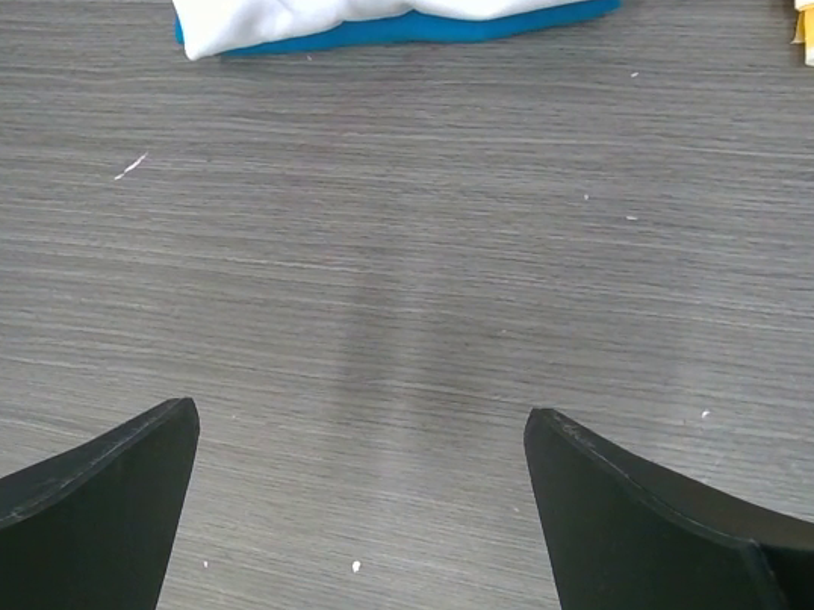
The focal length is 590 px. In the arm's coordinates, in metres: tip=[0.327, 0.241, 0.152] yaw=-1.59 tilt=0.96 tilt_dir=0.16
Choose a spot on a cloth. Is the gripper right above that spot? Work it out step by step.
Cloth: pixel (220, 20)
Where the gripper would land: (433, 409)
Error right in the image ≈ -0.085 m
Error up in the image ≈ 0.168 m
Image right, in the arm's axes = (cos(yaw), sin(yaw)) = (cos(-1.59), sin(-1.59)) = (-0.019, -1.000)
Image up, in the arm's axes = (-sin(yaw), cos(yaw)) = (1.000, -0.019)
Move = error right × image right + error up × image up = -0.085 × (-0.019, -1.000) + 0.168 × (1.000, -0.019) = (0.170, 0.082) m
Goal = tip + move = (0.327, 0.241) + (0.170, 0.082) = (0.497, 0.323) m
Distance to move = √(0.170² + 0.082²) = 0.189 m
Lined up (within 0.02 m)? 0.189 ≥ 0.02, so no
